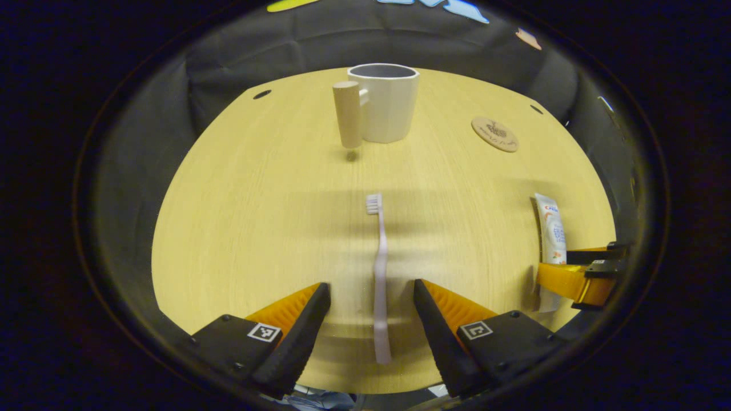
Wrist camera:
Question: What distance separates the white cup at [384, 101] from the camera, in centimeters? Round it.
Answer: Somewhere near 16 centimeters.

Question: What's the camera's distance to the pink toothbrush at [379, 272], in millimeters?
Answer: It's about 144 millimeters away.

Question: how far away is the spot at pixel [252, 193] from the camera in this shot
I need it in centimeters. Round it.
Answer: Looks like 20 centimeters.

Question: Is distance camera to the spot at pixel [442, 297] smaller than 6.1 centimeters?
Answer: nope

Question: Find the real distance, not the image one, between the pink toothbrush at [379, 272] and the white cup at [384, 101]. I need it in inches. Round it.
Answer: It's about 7 inches.

